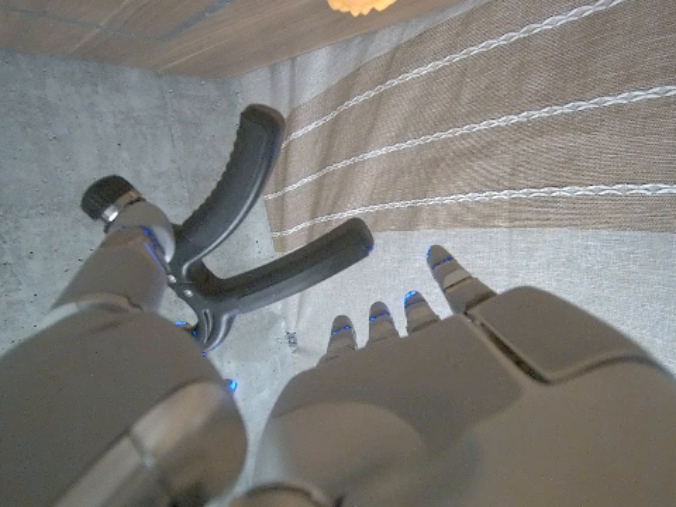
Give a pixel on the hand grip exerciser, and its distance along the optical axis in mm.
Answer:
(285, 273), 176 mm

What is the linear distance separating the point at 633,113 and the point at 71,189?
0.963 metres

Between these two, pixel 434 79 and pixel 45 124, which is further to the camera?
pixel 45 124

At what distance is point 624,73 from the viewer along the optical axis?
14.00 inches

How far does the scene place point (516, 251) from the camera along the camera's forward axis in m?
0.490

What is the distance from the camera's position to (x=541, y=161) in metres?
0.437

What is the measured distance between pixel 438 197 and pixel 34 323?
2.684ft

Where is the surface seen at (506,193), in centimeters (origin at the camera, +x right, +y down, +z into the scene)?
(27.0, -8.7, 48.1)

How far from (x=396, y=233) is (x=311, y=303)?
0.389 m

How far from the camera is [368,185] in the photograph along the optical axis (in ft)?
2.230

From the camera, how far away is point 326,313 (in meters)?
0.900

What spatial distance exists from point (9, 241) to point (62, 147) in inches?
7.39

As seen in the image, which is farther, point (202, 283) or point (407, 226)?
point (407, 226)

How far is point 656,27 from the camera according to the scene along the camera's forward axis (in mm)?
330

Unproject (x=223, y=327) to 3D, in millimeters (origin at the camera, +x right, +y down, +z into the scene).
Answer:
(-68, 41, 196)

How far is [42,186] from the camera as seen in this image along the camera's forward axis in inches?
26.33

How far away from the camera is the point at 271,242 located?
107.1 centimetres

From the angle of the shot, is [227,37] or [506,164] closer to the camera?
[506,164]
